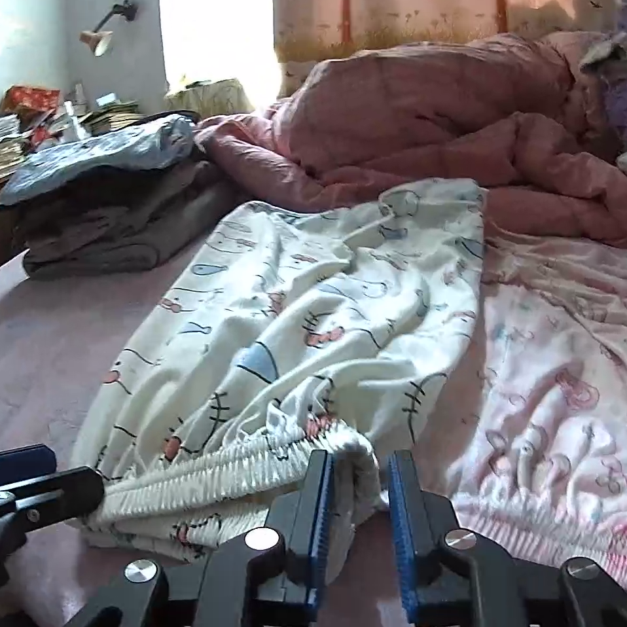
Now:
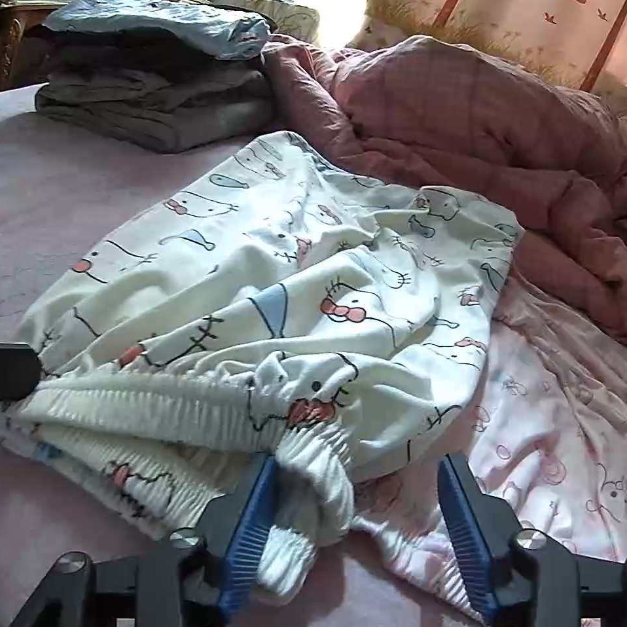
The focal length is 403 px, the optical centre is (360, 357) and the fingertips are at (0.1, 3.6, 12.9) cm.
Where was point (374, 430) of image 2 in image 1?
[368, 422]
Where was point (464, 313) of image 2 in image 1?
[450, 291]
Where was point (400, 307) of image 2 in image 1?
[383, 311]
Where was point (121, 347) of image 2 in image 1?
[157, 439]
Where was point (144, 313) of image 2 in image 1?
[163, 405]
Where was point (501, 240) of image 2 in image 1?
[467, 209]
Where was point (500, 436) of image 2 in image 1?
[511, 386]
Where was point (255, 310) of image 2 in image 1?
[246, 372]
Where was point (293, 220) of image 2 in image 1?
[264, 280]
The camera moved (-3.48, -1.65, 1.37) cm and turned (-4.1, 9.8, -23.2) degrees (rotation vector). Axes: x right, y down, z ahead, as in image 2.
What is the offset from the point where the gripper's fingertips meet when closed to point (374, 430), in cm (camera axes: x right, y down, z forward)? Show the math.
In image 1: (368, 422)
Lens distortion: small
Without the rotation = (368, 422) rotated by (4.1, -9.8, 23.2) degrees = (280, 378)
Disparity in x = 280 − 374 = -94 px
Pixels from centre = 280 − 360 = -80 px
Depth = (focal length × move right − pixels from centre × move ahead) / disparity = (403 × (-3.48) − (-80) × 1.37) / (-94) = (-1402.44 − (-109.6)) / (-94) = -1292.84 / (-94) = 13.8 cm
Right of the camera = (x − centre x) × depth / focal length = (374 − 360) × 13.8 / 403 = 0.5 cm
Down from the camera = (y − centre y) × depth / focal length = (430 − 357) × 13.8 / 403 = 2.5 cm
From the fingertips = (right, down, depth) − fingertips = (0.5, 2.5, 13.8) − (0.1, 3.6, 12.9) = (0.4, -1.1, 0.9) cm
Between the fingers? maybe
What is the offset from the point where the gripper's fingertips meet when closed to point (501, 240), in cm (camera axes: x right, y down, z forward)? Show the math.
In image 1: (467, 209)
Lens distortion: significant, but it mostly cancels in the depth
Without the rotation = (467, 209) rotated by (4.1, -9.8, 23.2) degrees = (453, 223)
Disparity in x = 453 − 501 = -48 px
Pixels from centre = 453 − 360 = 93 px
Depth = (focal length × move right − pixels from centre × move ahead) / disparity = (403 × (-3.48) − 93 × 1.37) / (-48) = (-1402.44 − 127.41) / (-48) = -1529.85 / (-48) = 31.9 cm
Right of the camera ≈ 12.1 cm
Down from the camera ≈ -10.0 cm
From the fingertips = (right, down, depth) − fingertips = (12.1, -10.0, 31.9) − (0.1, 3.6, 12.9) = (12.0, -13.6, 19.0) cm
Between the fingers? no
